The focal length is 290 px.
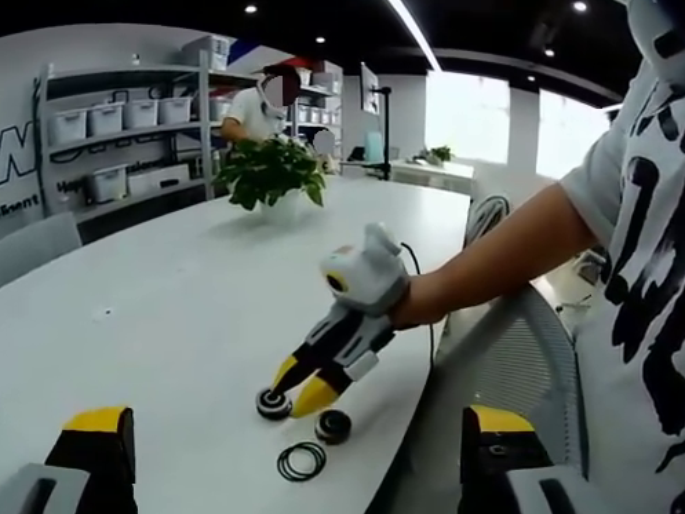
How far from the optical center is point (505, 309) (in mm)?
325

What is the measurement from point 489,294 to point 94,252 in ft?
3.604

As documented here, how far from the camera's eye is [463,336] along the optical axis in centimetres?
38.6

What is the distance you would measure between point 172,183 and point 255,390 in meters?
2.381

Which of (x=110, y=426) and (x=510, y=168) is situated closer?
(x=110, y=426)

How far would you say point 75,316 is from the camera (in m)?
0.426

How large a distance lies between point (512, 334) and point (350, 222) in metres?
0.790

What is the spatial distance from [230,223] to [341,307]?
79.5cm

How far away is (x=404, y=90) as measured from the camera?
5036mm

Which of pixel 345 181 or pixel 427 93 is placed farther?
pixel 427 93

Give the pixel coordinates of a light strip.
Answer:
[394,2]

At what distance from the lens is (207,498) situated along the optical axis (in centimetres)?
19.5

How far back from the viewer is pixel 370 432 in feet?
0.986

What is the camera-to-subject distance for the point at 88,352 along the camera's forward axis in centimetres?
34.7

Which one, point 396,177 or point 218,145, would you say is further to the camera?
point 396,177

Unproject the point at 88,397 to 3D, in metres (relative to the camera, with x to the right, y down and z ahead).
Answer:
(-0.363, 0.200, 0.265)

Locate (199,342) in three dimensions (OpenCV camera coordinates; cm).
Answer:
(-23.2, 13.8, 42.1)

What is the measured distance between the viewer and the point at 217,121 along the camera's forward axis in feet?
7.774
